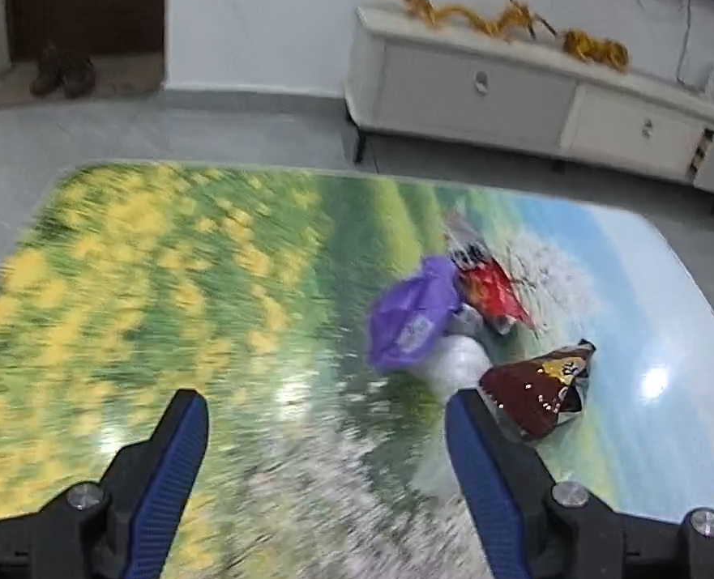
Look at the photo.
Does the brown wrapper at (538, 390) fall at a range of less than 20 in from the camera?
Yep
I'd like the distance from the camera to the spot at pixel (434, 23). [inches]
49.0 in
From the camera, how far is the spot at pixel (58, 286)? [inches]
11.2 in
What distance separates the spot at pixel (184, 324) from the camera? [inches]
11.1 in
